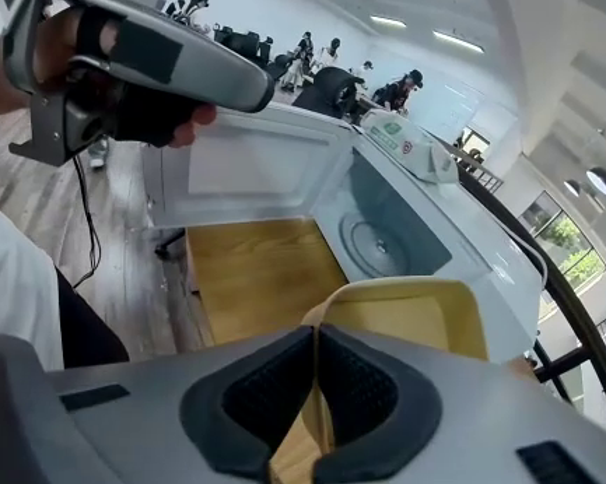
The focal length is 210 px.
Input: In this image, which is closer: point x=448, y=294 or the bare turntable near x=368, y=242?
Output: point x=448, y=294
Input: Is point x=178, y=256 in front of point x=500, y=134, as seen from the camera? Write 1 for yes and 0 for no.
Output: 1
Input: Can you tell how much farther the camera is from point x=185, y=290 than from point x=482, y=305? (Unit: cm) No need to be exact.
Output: 91
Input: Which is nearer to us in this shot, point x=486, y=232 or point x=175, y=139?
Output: point x=175, y=139
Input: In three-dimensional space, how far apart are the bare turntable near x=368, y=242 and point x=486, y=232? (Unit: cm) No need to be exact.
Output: 28
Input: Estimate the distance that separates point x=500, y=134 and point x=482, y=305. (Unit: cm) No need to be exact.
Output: 537
